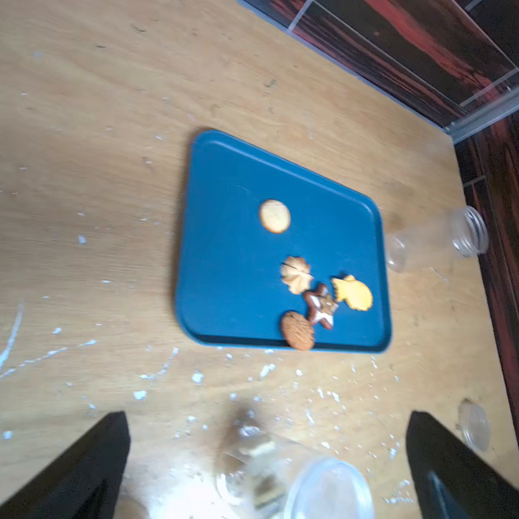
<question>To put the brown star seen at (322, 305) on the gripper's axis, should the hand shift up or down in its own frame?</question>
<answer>Down.</answer>
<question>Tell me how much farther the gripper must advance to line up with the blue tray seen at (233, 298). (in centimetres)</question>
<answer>About 19.3 centimetres.</answer>
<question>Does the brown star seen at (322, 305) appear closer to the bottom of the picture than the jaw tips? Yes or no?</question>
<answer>No.</answer>
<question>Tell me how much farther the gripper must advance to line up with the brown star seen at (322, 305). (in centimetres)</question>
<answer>About 22.7 centimetres.</answer>
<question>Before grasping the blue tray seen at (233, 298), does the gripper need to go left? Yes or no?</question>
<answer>Yes.</answer>
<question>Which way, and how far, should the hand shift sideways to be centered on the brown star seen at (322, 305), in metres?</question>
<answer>0.073 metres to the right.</answer>
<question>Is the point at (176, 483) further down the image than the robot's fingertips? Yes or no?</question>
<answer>Yes.</answer>
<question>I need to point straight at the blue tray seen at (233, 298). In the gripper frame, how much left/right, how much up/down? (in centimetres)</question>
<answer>3.0 centimetres to the left, 8.0 centimetres down.</answer>
